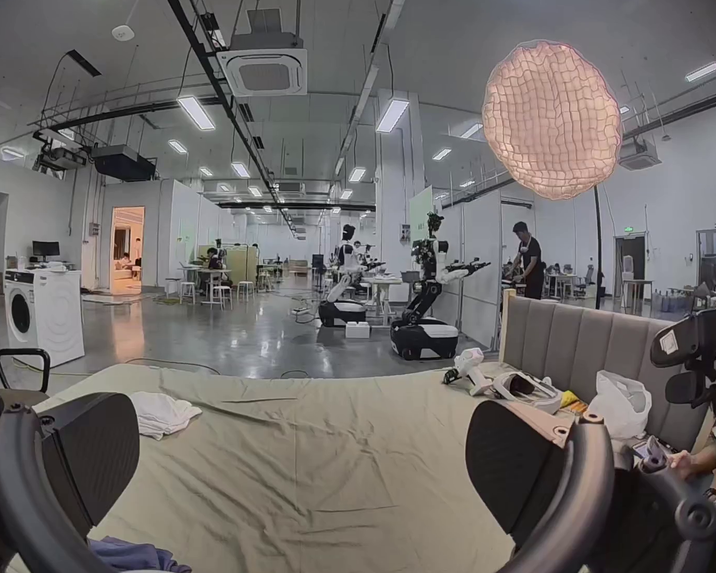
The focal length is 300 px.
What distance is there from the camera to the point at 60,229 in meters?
4.41

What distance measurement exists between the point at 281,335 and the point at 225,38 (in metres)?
5.32

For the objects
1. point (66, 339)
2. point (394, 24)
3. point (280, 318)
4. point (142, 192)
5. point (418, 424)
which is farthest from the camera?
point (142, 192)

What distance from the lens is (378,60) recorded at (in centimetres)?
382.0

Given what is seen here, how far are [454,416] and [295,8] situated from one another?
5554 mm

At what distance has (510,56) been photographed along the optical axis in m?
1.10

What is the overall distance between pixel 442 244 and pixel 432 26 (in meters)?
4.09

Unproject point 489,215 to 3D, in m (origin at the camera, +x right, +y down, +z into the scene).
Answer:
(1.519, -0.761, 3.119)

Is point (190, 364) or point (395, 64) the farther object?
point (395, 64)

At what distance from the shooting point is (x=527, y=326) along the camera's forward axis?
1290mm

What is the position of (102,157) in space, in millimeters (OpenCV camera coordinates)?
(-5517, -2808, 4345)

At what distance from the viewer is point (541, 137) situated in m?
1.26

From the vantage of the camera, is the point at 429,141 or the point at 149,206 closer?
the point at 149,206

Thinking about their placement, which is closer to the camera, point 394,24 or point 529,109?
point 529,109

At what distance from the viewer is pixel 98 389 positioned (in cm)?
78.1

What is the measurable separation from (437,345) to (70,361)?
11.847ft

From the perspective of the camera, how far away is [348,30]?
390.8cm

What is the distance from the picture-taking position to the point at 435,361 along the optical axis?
297.6cm

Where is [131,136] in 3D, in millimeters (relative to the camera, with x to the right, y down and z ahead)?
(-5400, -3643, 5046)

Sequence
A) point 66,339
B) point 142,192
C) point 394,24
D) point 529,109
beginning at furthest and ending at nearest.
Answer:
point 142,192, point 394,24, point 66,339, point 529,109

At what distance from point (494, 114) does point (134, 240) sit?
779.5 centimetres

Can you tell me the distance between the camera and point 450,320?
13.995 ft

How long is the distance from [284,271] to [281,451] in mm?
6887
